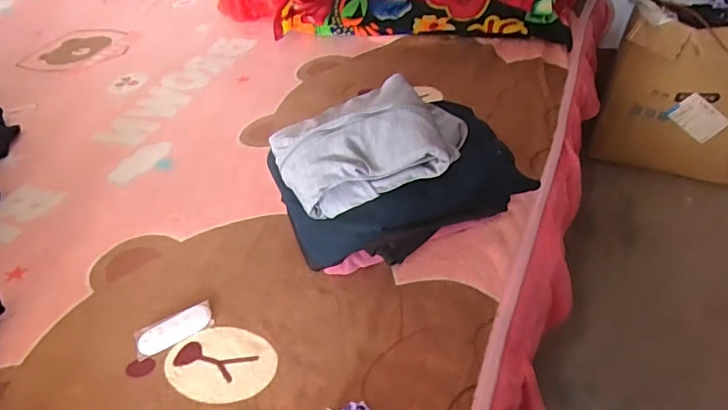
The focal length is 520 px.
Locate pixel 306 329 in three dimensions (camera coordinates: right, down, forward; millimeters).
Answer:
(-72, 155, 649)

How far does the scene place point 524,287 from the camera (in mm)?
704

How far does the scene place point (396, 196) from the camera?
24.93 inches

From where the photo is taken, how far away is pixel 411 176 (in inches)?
24.74

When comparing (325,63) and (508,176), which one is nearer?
(508,176)

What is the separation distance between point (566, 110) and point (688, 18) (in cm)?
33.5

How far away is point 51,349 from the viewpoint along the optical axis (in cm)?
67.9

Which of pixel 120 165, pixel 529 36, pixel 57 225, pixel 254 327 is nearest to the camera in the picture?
pixel 254 327

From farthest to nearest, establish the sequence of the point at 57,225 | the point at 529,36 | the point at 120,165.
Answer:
the point at 529,36 → the point at 120,165 → the point at 57,225

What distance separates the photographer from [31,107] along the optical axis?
3.761 ft

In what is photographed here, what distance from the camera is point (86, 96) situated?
1.168 m

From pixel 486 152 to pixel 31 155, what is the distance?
2.830 ft

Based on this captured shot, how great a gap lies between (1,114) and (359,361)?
1016mm

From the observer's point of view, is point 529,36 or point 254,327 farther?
point 529,36

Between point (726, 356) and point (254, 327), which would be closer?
point (254, 327)

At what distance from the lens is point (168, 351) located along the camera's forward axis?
0.653m

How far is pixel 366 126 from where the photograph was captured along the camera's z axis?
653 millimetres

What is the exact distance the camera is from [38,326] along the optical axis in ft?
2.299

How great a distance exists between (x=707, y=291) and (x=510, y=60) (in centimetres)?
61.6

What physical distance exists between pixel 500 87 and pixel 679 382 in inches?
23.65

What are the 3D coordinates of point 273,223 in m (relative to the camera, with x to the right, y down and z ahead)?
(-0.142, 0.029, 0.811)

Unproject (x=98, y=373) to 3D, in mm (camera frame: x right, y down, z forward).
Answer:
(-330, 210, 645)

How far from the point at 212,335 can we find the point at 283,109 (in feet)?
1.751
